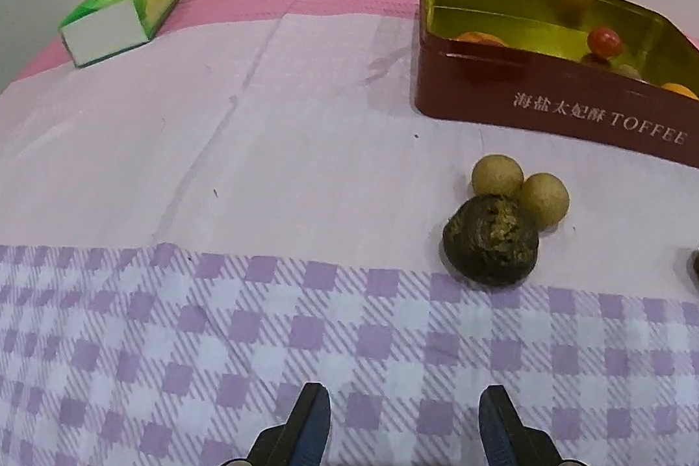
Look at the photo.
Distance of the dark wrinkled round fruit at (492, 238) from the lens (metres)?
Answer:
0.15 m.
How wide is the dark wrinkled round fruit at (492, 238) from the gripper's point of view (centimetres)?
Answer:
4 cm.
